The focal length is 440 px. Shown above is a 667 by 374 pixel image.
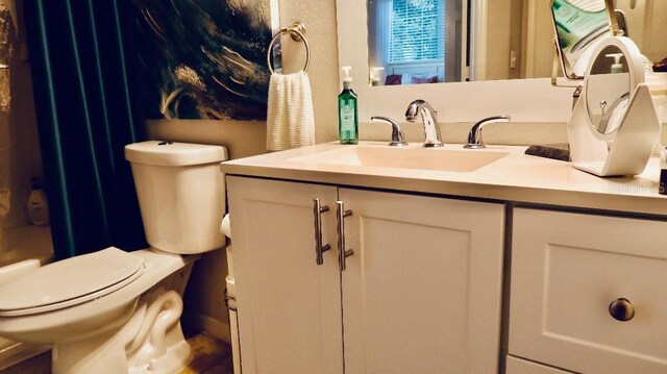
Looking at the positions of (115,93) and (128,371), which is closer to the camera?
(128,371)

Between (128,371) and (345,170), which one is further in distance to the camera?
(128,371)

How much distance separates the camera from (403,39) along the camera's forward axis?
1256 mm

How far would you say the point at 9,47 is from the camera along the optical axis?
1935 millimetres

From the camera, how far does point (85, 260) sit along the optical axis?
1.46 metres

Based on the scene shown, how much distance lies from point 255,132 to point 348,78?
477 mm

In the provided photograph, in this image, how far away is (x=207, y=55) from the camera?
162 centimetres

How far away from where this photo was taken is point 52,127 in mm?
1595

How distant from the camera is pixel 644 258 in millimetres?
595

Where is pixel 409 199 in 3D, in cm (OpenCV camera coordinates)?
(13, 2, 77)

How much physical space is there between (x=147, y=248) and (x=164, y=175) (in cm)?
36

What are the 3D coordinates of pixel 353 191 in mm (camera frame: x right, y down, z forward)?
(38, 8, 831)

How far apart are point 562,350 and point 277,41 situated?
46.7 inches

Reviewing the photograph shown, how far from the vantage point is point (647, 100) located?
63 cm

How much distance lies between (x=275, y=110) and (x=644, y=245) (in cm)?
104

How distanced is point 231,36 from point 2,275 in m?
1.24

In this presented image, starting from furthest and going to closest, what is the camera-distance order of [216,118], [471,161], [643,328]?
1. [216,118]
2. [471,161]
3. [643,328]

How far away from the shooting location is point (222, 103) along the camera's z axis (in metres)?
1.62

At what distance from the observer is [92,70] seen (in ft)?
5.59

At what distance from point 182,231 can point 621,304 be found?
4.51 feet

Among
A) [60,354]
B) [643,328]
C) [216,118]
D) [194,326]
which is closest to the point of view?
[643,328]

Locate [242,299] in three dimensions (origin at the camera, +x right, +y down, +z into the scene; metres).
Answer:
(-0.22, 0.27, 1.06)

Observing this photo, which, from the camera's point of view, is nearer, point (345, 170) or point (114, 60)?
point (345, 170)
